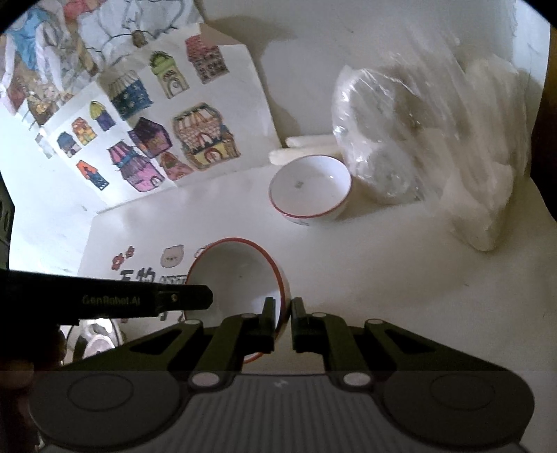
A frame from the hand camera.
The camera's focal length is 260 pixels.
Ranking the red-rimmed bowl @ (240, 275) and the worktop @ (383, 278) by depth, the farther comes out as the worktop.
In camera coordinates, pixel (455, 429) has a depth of 0.03 meters.
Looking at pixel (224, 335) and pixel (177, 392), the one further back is pixel (224, 335).
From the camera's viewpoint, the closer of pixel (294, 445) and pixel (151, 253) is pixel (294, 445).
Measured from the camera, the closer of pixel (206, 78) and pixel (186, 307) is pixel (186, 307).
